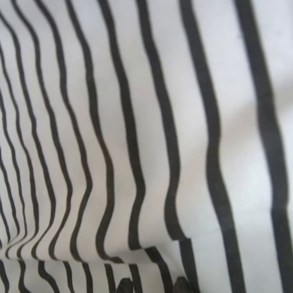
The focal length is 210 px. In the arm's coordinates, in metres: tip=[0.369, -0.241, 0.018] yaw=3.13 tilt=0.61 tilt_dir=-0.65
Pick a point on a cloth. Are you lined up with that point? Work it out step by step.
Cloth: pixel (85, 117)
Spot straight below the gripper: (159, 282)
Gap right in the picture ~ -0.044 m
Gap up in the picture ~ 0.076 m
Picture right, in the arm's axes = (cos(yaw), sin(yaw)) = (cos(3.13), sin(3.13)) = (-1.000, 0.012)
Picture up, in the arm's axes = (-sin(yaw), cos(yaw)) = (-0.012, -1.000)
Move = gap right * picture right + gap up * picture up = -0.044 * (-1.000, 0.012) + 0.076 * (-0.012, -1.000) = (0.043, -0.077) m
New position = tip + move = (0.369, -0.241) + (0.043, -0.077) = (0.412, -0.318) m
Distance to move = sqrt(0.043**2 + (-0.077)**2) = 0.088 m
Lined up (within 0.02 m)? 0.088 >= 0.02, so no
